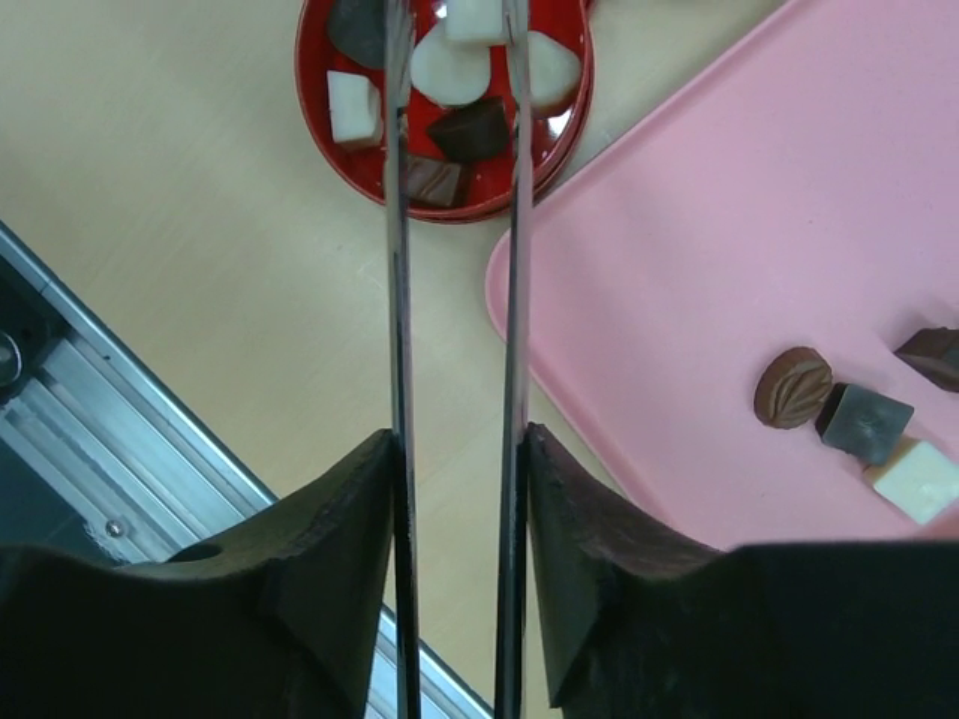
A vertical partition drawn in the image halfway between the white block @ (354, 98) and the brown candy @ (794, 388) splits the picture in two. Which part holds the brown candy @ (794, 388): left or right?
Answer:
Right
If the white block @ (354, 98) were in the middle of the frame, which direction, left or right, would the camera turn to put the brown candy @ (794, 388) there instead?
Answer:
Right
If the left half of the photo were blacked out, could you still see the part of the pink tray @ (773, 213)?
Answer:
Yes
